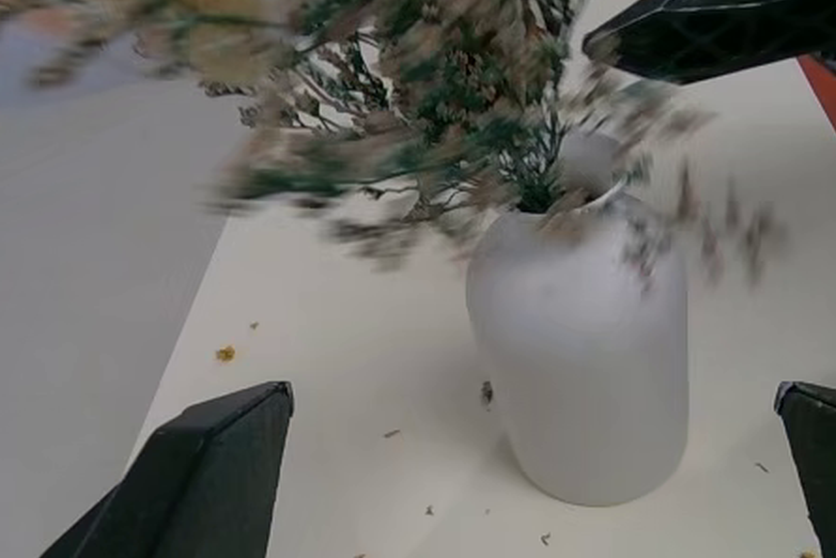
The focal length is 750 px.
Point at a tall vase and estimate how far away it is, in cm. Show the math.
Position in the image: (579, 299)
Edges: (482, 356), (687, 293)
Size in pixels = √((687 - 482)² + (356 - 293)²) = 214 px
Real size ≈ 7.2 cm
Distance from the camera = focal length · real size / size in pixels = 750 · 7.2 / 214 = 25.2 cm
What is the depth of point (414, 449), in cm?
32.4
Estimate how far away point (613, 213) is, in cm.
22.8
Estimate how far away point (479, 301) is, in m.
0.245
